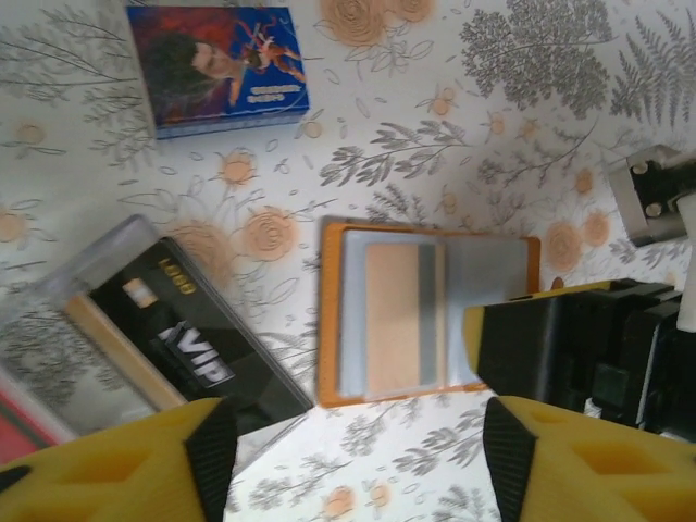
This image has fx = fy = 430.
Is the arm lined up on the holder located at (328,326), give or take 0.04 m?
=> No.
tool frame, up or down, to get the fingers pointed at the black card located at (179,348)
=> down
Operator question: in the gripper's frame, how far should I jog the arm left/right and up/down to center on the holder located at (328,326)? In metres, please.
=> left by 0.015, down by 0.064
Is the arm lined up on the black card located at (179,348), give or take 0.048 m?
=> No.
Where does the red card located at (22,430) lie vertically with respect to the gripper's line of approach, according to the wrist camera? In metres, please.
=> down by 0.049
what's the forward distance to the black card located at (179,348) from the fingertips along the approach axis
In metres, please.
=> 0.062
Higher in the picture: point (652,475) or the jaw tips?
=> The jaw tips.
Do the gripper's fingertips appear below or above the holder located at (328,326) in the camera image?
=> Below.
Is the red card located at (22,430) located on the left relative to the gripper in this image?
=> Yes.
